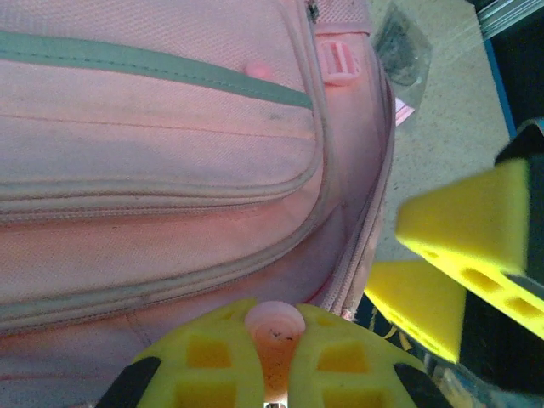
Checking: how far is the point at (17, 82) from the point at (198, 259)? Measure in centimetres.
My estimate is 9 cm.

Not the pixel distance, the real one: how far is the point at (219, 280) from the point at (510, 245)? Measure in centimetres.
roughly 10 cm

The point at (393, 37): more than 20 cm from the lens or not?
Yes

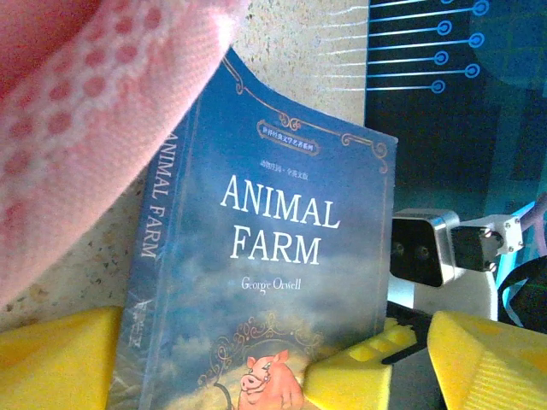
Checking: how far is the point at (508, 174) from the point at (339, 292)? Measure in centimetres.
My estimate is 42 cm.

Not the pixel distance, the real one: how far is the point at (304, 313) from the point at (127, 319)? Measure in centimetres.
roughly 8 cm

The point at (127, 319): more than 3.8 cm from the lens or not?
Yes

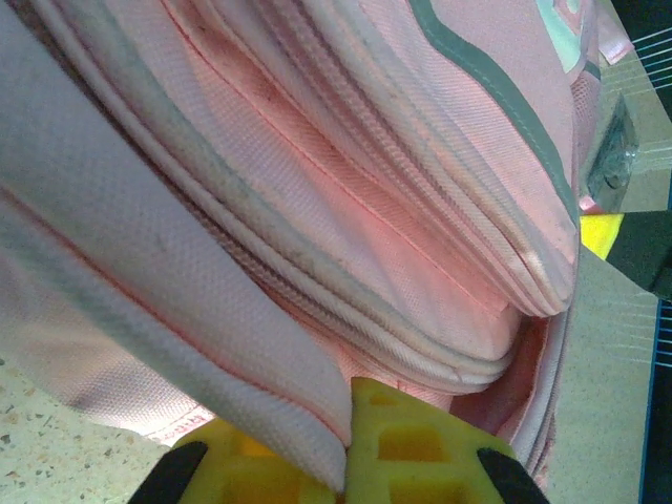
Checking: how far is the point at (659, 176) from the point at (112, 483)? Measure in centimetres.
My estimate is 78 cm.

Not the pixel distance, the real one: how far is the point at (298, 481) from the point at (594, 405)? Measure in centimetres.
roughly 53 cm

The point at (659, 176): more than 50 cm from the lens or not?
Yes

